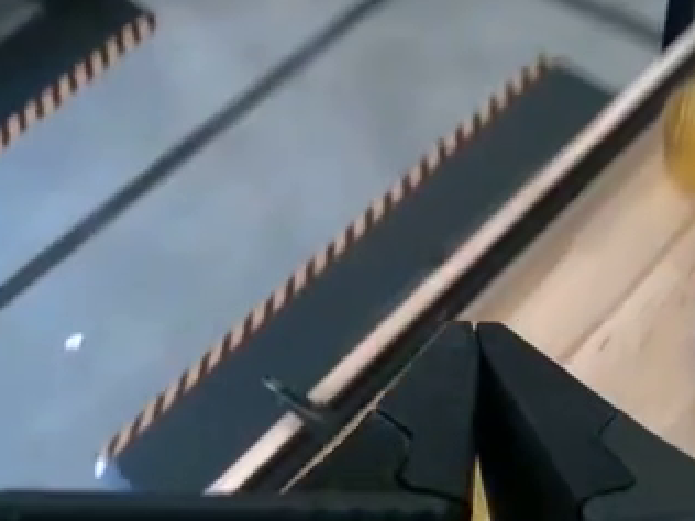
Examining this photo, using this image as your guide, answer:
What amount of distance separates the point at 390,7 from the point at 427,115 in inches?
19.11

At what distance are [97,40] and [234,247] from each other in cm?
108.7

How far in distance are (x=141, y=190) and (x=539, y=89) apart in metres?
1.118

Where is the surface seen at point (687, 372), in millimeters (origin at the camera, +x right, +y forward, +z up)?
(264, 533, -87)

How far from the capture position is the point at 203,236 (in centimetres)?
187.7

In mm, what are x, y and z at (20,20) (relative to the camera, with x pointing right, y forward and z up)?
(-1162, 2622, 860)

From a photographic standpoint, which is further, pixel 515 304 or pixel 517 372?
pixel 515 304

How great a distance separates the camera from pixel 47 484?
163.1 cm

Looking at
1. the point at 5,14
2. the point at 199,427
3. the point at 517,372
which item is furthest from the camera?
the point at 5,14

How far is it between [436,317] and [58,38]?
2.328m

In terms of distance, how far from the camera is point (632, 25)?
187.5 centimetres

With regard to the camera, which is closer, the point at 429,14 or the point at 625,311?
the point at 625,311

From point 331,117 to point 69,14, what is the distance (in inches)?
47.37

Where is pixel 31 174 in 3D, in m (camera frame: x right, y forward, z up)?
(-0.919, 2.170, 0.254)

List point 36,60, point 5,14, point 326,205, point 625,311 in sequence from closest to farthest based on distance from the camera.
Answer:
point 625,311
point 326,205
point 36,60
point 5,14

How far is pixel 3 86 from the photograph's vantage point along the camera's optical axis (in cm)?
243.7

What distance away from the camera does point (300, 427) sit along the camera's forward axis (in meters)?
0.574

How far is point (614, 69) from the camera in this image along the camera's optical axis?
181.2cm

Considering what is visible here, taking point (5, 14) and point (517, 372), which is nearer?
point (517, 372)

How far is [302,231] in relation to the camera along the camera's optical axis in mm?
1802

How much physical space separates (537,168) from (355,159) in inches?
18.94

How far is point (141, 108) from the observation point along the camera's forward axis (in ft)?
7.242

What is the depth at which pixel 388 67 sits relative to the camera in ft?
6.659
